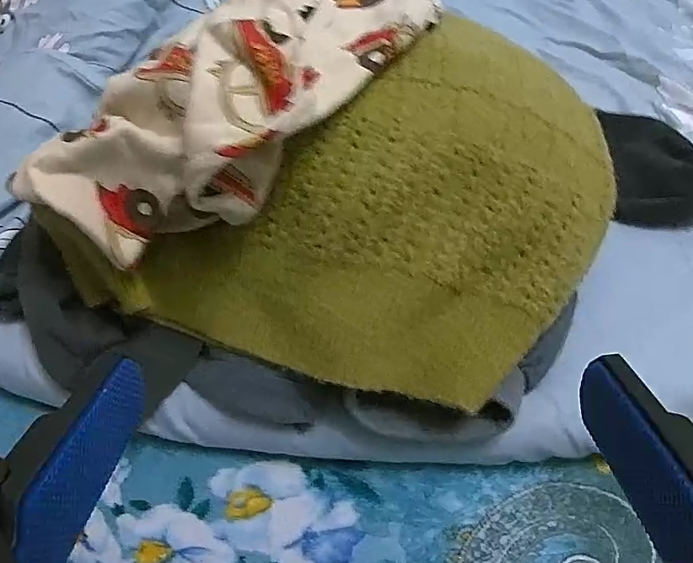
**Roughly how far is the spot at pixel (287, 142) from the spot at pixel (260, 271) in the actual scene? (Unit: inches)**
2.8

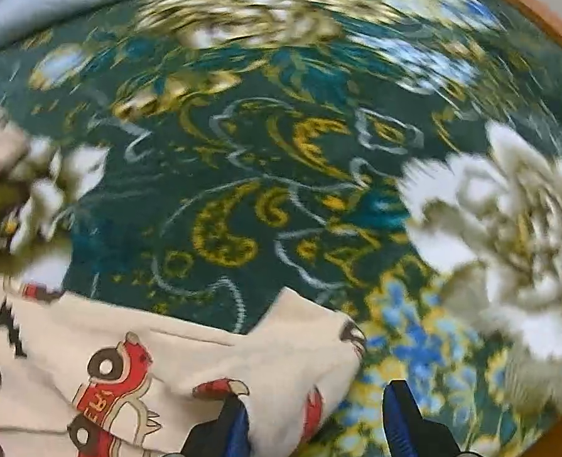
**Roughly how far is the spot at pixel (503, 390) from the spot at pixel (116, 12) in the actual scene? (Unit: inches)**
21.4

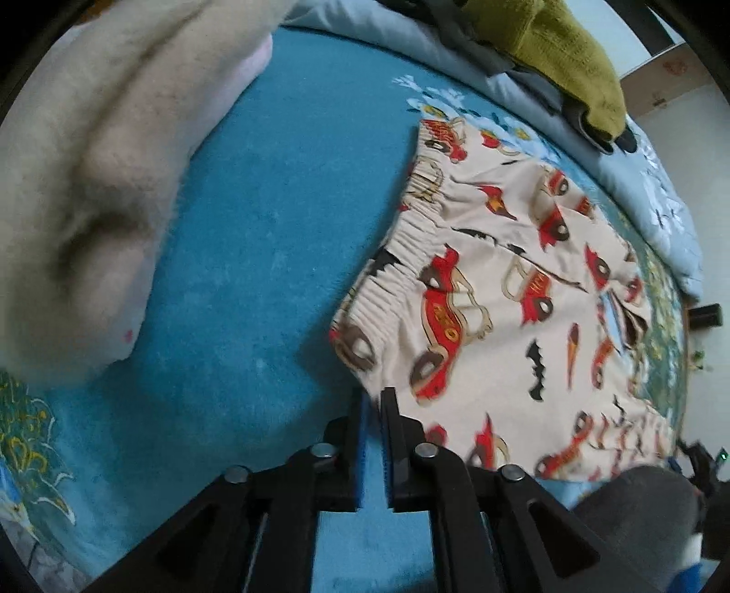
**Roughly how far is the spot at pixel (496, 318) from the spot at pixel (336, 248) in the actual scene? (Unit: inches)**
4.7

